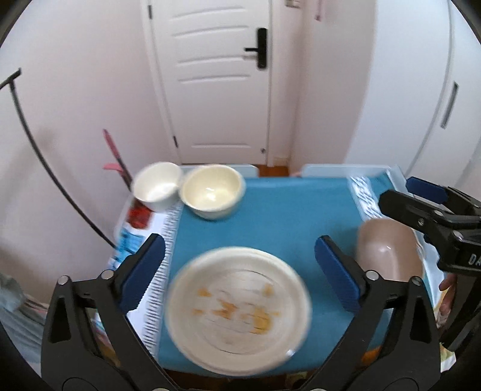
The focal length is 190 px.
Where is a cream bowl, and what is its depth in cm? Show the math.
Position in the image: (212, 192)
Edge pixels: (192, 212), (230, 167)
Apparent size = √((230 - 192)² + (212 - 167)²) = 59 px
Real size ≈ 12.0 cm
Distance from the camera = focal length · real size / apparent size = 190 · 12.0 / 59 = 38.6 cm
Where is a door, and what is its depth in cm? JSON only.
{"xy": [216, 81], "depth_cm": 111.1}
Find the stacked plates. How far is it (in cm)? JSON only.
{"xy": [237, 309], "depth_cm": 23.9}
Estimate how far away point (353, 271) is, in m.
0.07
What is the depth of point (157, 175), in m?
0.41
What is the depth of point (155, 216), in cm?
38.3
